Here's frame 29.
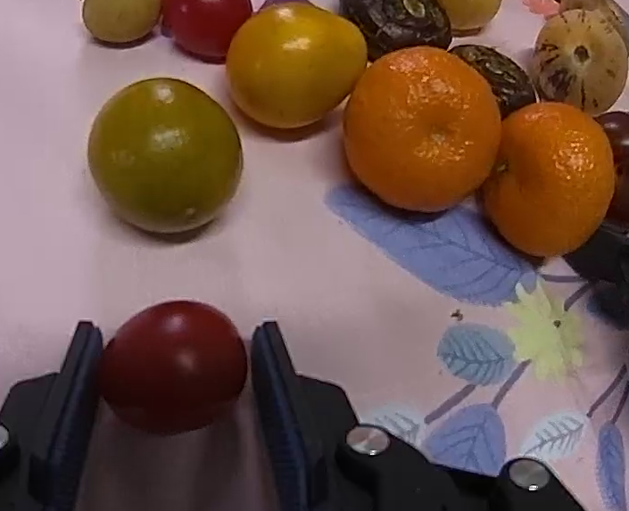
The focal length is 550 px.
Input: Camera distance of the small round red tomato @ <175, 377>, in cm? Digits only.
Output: 10.1
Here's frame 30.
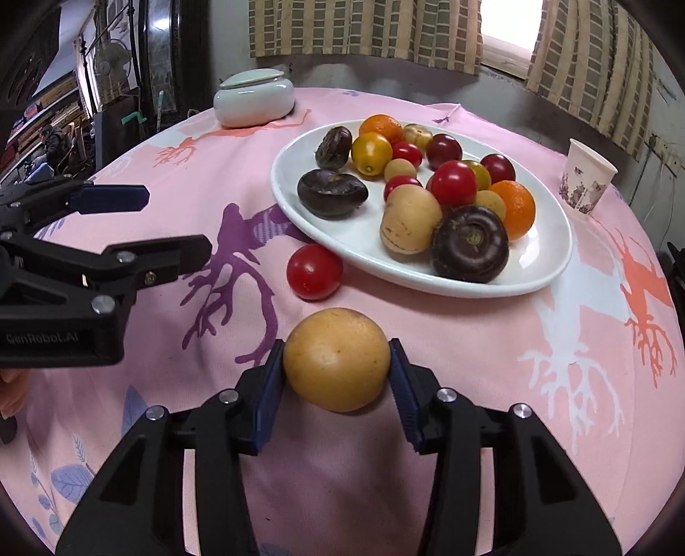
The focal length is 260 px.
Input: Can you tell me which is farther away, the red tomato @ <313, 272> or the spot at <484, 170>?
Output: spot at <484, 170>
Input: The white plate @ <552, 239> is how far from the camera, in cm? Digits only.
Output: 15.5
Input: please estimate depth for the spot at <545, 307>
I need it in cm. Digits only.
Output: 13.9
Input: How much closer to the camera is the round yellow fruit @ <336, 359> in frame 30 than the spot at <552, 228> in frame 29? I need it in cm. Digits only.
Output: 5.3
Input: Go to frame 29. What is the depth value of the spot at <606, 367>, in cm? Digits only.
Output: 15.8
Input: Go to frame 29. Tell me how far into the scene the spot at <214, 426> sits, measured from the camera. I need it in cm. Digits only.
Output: 12.5
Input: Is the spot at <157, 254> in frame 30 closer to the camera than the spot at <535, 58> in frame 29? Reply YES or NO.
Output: YES
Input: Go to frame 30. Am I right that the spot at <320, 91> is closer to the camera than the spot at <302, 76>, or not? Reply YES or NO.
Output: YES
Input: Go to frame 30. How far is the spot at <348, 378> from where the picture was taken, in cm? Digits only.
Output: 9.4
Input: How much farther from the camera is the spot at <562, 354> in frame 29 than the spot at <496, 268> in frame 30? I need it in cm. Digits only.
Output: 4.8
